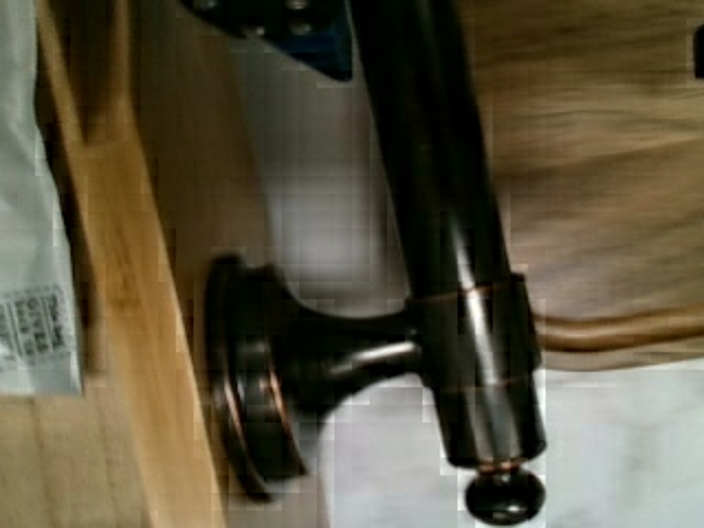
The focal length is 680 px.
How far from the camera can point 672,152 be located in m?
0.199

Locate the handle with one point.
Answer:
(438, 221)

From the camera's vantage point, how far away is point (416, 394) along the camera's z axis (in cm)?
22.5

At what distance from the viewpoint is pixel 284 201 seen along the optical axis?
22.4 centimetres

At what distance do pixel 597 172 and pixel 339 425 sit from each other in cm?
11.6

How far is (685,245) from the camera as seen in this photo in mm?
200

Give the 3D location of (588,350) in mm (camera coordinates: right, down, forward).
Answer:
(72, 27, 205)

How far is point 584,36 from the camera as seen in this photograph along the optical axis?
20.0 cm

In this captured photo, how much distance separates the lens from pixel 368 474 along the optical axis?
0.227m

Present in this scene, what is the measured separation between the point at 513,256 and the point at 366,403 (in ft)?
0.227

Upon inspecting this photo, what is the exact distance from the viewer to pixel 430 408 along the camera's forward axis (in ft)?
0.737

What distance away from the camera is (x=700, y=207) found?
0.199 m

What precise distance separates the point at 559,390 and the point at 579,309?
3.2cm

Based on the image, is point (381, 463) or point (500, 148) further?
point (381, 463)

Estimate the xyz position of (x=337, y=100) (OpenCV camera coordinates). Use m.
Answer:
(-0.005, -0.052, 0.217)

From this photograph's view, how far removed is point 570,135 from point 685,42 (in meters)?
0.043

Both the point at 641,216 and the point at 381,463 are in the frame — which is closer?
the point at 641,216
